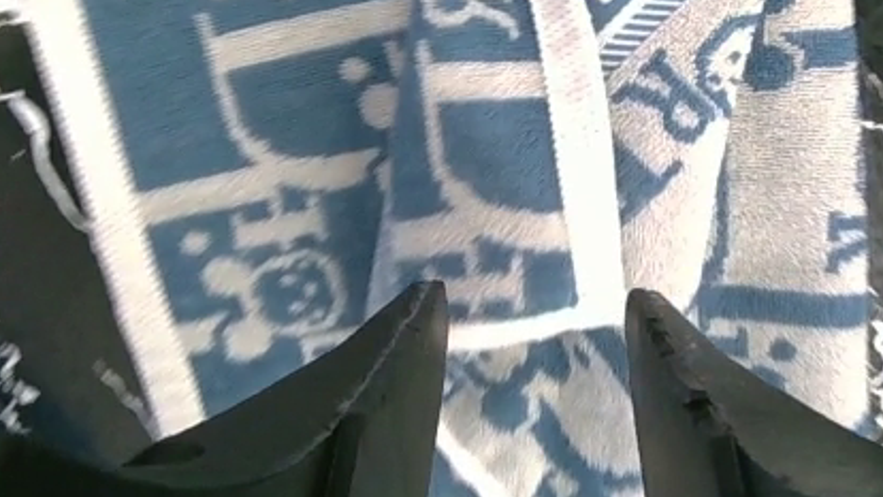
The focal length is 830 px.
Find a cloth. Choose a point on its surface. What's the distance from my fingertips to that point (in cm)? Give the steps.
Where the fingertips would meet: at (536, 314), depth ~ 14.9 cm
Cloth: at (461, 69), depth ~ 20.7 cm
Ahead = object depth - fingertip depth = 20.7 - 14.9 = 5.8 cm
Right of the fingertips ~ -1.9 cm
Down from the fingertips ~ -5.3 cm
Total distance = sqrt(ahead**2 + right**2 + down**2) = sqrt(5.8**2 + (-1.9)**2 + (-5.3)**2) = 8.1 cm
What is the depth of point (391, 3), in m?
0.23
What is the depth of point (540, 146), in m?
0.21
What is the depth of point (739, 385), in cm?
9.9
